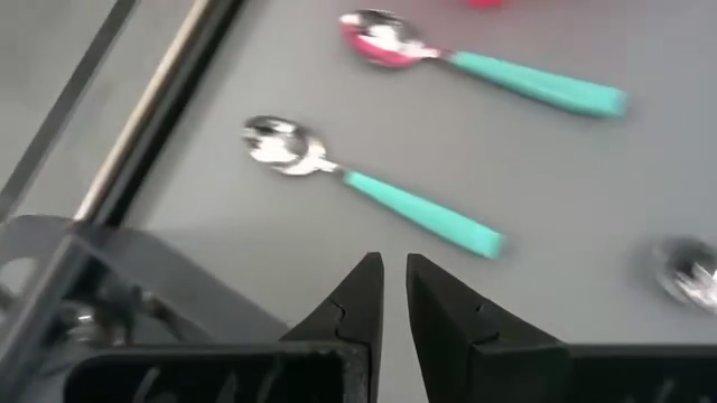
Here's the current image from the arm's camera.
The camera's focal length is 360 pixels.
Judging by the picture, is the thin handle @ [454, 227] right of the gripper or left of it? Right.
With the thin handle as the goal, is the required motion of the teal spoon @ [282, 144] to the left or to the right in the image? Right.
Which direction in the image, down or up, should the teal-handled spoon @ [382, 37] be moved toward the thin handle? Down.
